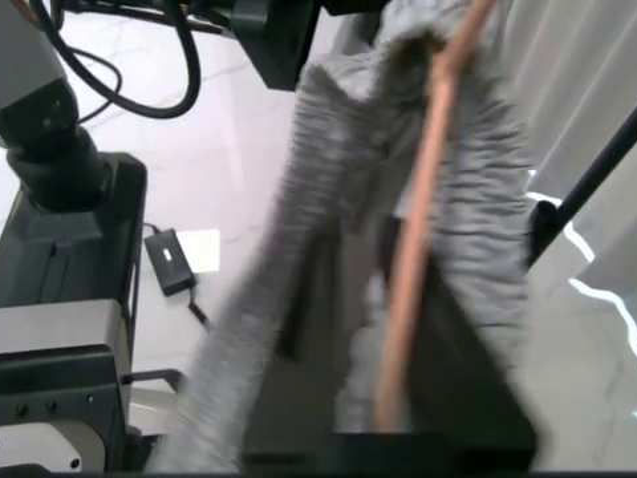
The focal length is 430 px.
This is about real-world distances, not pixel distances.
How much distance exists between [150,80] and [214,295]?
3.458 feet

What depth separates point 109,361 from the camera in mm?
402

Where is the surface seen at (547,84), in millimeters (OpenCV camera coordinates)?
(742, -501, 1367)

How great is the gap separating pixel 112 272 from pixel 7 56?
21.3cm

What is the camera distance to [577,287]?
1.32m

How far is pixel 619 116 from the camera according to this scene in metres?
1.20

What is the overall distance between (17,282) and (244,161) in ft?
3.78

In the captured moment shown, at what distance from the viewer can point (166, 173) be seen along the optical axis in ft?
4.88

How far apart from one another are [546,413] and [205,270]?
101.0cm

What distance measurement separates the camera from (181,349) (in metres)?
1.13

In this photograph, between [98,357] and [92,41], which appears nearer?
[98,357]

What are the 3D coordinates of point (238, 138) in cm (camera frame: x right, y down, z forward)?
(-30.0, -37.6, 160.9)

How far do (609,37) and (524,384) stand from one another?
3.239 ft

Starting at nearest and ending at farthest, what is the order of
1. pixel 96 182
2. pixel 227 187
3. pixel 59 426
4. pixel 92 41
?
pixel 59 426 → pixel 96 182 → pixel 227 187 → pixel 92 41

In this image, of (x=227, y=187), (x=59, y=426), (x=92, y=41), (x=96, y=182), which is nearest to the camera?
(x=59, y=426)

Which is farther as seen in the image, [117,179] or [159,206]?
[159,206]

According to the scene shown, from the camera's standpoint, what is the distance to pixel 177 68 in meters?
1.83

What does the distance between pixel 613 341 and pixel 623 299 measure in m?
0.14

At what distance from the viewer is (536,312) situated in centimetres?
124.8

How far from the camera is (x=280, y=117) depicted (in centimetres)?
169.8

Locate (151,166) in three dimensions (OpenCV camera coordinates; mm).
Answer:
(-582, -254, 1503)

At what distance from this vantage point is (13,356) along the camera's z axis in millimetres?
392

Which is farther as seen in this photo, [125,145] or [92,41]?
[92,41]
